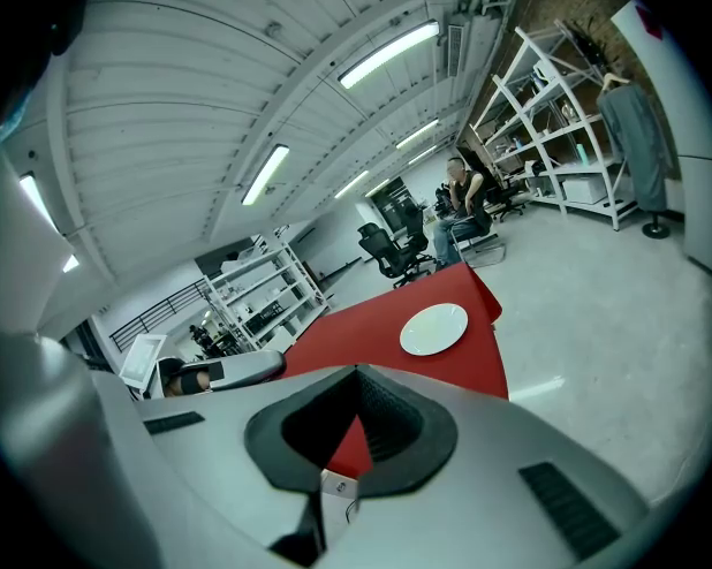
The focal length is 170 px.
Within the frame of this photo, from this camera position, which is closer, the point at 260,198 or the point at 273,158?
the point at 273,158

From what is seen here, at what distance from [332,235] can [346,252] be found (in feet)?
1.95

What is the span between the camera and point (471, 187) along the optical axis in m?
1.22

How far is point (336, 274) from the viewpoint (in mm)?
4784

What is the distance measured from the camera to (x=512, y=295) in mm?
1021

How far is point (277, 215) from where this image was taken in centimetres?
363.9

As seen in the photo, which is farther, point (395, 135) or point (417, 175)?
point (417, 175)

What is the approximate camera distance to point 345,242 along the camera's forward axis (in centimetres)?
447.0

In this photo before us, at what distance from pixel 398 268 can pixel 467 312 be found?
1756 millimetres

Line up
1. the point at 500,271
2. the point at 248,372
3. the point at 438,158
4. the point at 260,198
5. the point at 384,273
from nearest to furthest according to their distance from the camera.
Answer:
1. the point at 248,372
2. the point at 500,271
3. the point at 384,273
4. the point at 260,198
5. the point at 438,158

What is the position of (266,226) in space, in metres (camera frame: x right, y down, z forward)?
(-2.012, -1.304, 3.591)

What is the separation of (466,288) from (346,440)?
0.37 metres

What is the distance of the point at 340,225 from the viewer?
14.380 feet

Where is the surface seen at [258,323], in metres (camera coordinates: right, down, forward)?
(-2.550, 1.009, 4.202)

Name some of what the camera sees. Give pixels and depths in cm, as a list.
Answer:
- table (366, 332): 45.7 cm
- plate (436, 327): 29.9 cm

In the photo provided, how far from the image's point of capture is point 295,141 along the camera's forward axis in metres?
1.90

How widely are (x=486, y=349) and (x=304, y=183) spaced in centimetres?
371.0

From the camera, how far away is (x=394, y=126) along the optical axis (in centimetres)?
269.9
